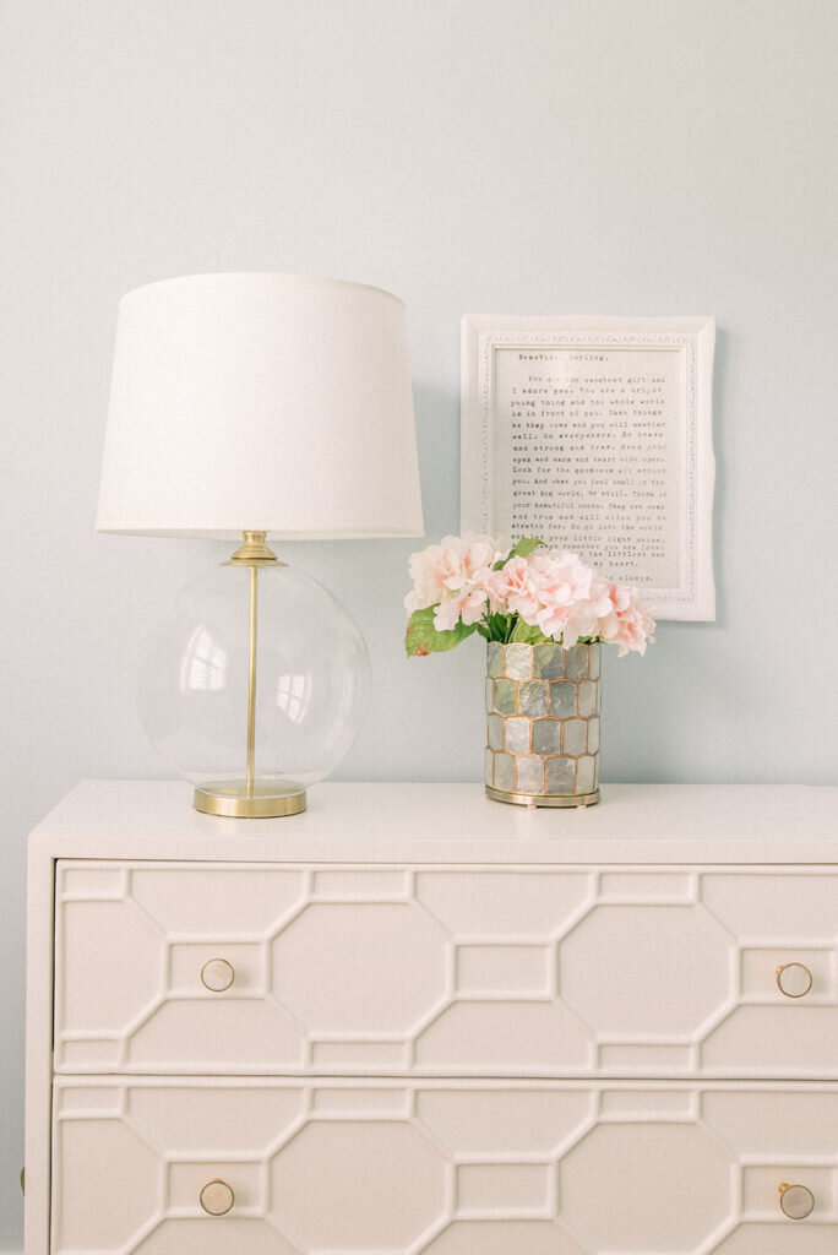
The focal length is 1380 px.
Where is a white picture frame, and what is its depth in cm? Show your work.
Location: (596, 446)
Opposite edges: (488, 315), (714, 617)
Size in pixels = √((714 - 488)² + (617 - 315)²) = 377 px
Real size ≈ 43.7 cm
Distance from the camera = focal length × real size / size in pixels = 1380 × 43.7 / 377 = 160.0 cm
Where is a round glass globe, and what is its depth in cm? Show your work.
Location: (284, 684)
Opposite edges: (219, 813), (287, 566)
Size in pixels = √((287 - 219)² + (813 - 566)²) = 256 px
Real size ≈ 25.8 cm
Distance from the camera = focal length × real size / size in pixels = 1380 × 25.8 / 256 = 139.1 cm
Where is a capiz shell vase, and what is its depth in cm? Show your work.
Location: (542, 724)
Opposite edges: (540, 645), (544, 804)
Size in pixels = √((544 - 540)² + (804 - 645)²) = 159 px
Real size ≈ 16.5 cm
Distance from the camera = focal length × real size / size in pixels = 1380 × 16.5 / 159 = 143.2 cm
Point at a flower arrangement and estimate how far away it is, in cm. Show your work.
Location: (517, 598)
Opposite edges: (414, 586), (652, 619)
Size in pixels = √((652 - 414)² + (619 - 586)²) = 240 px
Real size ≈ 24.8 cm
Distance from the camera = focal length × real size / size in pixels = 1380 × 24.8 / 240 = 142.6 cm
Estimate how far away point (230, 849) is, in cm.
131.5
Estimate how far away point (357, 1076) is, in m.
1.328
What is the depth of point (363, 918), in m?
1.327
